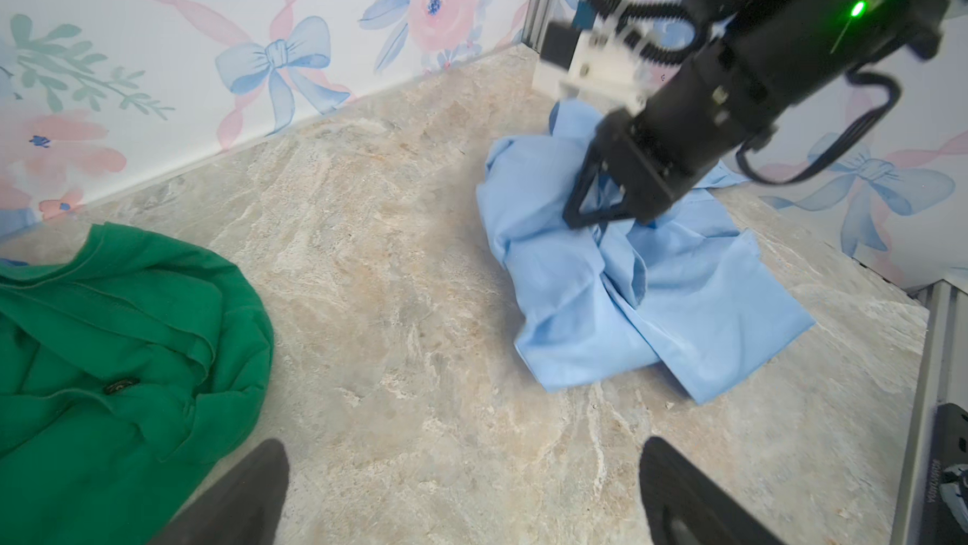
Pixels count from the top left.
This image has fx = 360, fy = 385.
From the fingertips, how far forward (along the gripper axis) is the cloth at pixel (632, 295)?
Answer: Looks like 208 millimetres.
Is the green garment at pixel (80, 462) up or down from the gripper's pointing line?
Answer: Move down.
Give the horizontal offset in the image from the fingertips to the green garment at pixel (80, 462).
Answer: Something like 247 millimetres left.
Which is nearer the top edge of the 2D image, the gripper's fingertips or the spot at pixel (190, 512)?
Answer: The gripper's fingertips are nearer the top of the 2D image than the spot at pixel (190, 512).
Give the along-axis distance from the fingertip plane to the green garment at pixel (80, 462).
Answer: 94 millimetres in the pointing direction.
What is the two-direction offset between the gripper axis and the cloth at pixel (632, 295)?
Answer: You'd move 153 millimetres right and 94 millimetres down.
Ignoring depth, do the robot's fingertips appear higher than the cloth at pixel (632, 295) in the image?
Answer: No.
